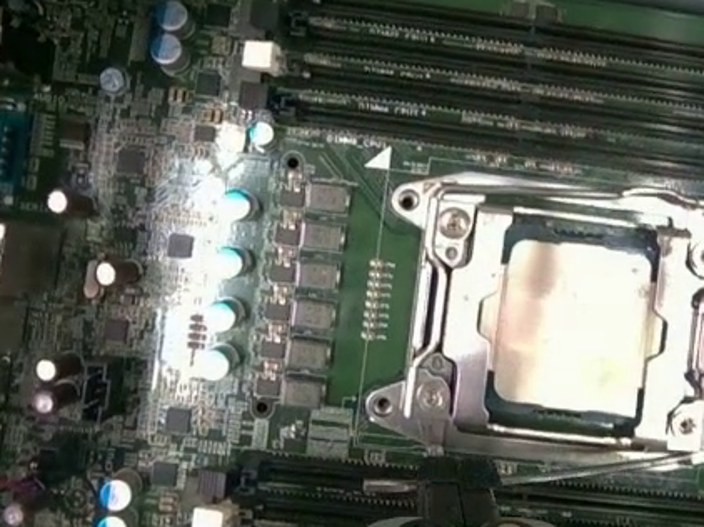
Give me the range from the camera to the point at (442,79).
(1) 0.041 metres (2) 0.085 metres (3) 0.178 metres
3

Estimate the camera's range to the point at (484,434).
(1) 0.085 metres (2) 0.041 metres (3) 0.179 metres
3

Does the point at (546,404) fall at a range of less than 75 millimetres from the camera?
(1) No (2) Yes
1

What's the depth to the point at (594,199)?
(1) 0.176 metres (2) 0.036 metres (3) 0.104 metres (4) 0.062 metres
1

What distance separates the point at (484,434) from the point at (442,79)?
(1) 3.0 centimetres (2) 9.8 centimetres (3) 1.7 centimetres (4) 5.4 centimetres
2

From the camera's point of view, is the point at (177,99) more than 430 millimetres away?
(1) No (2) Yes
1

